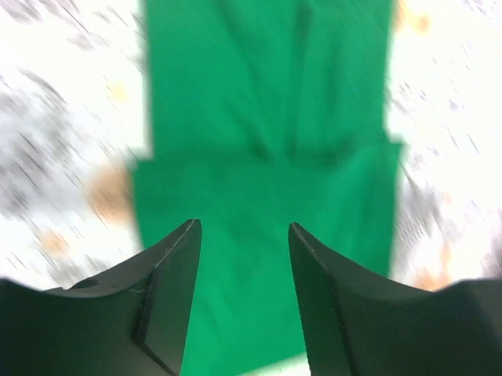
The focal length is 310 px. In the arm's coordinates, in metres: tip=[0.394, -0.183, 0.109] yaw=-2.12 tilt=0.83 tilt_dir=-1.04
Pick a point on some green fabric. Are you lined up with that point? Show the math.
Green fabric: pixel (271, 140)
Spot straight below the gripper: (188, 197)
Error right in the picture: about 0.067 m
Error up in the picture: about 0.042 m
Picture right, in the arm's axes = (cos(yaw), sin(yaw)) = (cos(-2.12), sin(-2.12)) = (-0.522, -0.853)
Picture up, in the arm's axes = (-sin(yaw), cos(yaw)) = (0.853, -0.522)
Move = error right * picture right + error up * picture up = 0.067 * (-0.522, -0.853) + 0.042 * (0.853, -0.522) = (0.001, -0.079) m
Target = tip + move = (0.394, -0.183) + (0.001, -0.079) = (0.395, -0.262) m
Length of the move = sqrt(0.001^2 + (-0.079)^2) = 0.079 m
Lined up (within 0.02 m)? 0.079 >= 0.02, so no
